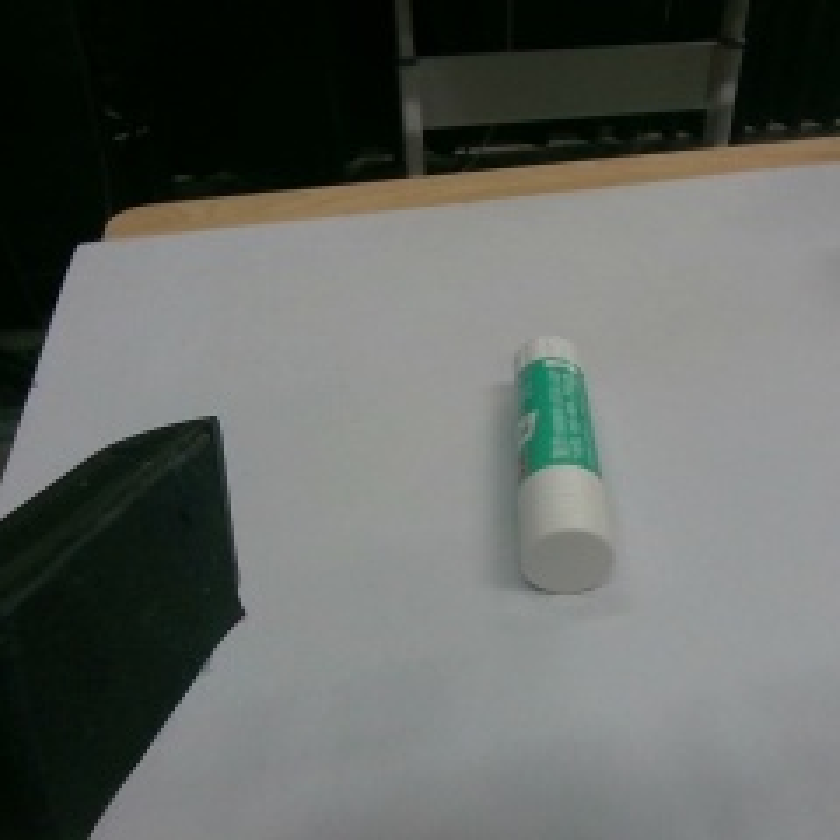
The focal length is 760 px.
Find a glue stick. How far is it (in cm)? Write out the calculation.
Position in the image: (561, 495)
Opposite edges: (521, 466), (595, 464)
Size in pixels = √((595 - 521)² + (466 - 464)²) = 74 px
Physical size ≈ 2.1 cm
Depth = focal length · physical size / size in pixels = 760 · 2.1 / 74 = 21.6 cm
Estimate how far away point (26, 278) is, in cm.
126.2
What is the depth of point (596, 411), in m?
0.28
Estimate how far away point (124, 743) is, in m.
0.07
